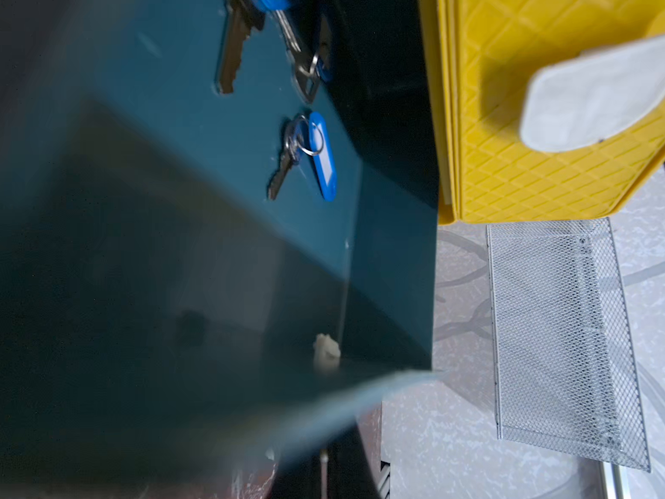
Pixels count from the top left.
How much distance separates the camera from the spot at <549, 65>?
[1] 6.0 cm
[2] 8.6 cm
[2] 8.6 cm
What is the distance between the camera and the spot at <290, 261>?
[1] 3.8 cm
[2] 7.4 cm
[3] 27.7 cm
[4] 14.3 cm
[4] 14.3 cm
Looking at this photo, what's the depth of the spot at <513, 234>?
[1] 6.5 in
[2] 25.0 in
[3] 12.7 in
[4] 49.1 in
[2] 25.0 in
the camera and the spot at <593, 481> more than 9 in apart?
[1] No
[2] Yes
[2] Yes
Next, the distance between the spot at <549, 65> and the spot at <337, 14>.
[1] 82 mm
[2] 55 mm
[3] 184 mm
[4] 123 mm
[4] 123 mm
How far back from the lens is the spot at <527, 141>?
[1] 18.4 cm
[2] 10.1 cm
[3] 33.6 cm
[2] 10.1 cm
